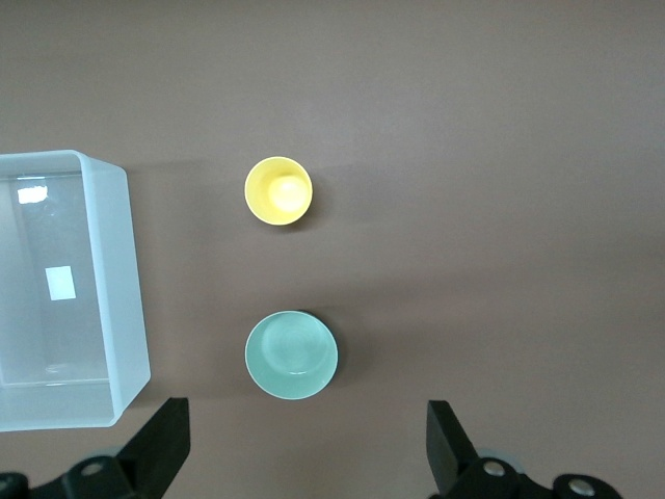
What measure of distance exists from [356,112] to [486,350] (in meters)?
0.371

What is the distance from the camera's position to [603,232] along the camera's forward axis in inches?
21.11

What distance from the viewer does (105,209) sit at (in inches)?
18.54

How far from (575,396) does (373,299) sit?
1.067 feet

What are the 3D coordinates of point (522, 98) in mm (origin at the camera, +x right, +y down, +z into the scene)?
(238, -199, 510)

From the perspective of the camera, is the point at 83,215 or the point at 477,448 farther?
the point at 477,448

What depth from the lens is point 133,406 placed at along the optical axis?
0.588m

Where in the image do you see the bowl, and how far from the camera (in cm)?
(291,356), 56.8 cm

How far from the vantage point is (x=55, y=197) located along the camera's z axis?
1.781 feet

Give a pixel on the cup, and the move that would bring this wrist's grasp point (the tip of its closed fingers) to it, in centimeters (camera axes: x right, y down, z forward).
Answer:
[278,190], offset (-6.4, -14.5, 36.3)

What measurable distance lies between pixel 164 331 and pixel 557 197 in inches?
22.41

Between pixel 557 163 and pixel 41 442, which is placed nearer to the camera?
pixel 557 163

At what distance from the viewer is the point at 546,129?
1.692 ft

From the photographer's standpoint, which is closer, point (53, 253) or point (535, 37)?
point (535, 37)

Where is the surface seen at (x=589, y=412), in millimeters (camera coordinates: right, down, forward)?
(368, 229, 578)

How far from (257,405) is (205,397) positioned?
77mm

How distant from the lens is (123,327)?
1.642 feet

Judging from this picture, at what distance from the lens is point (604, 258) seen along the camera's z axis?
1.779 feet

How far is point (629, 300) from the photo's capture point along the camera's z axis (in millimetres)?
551
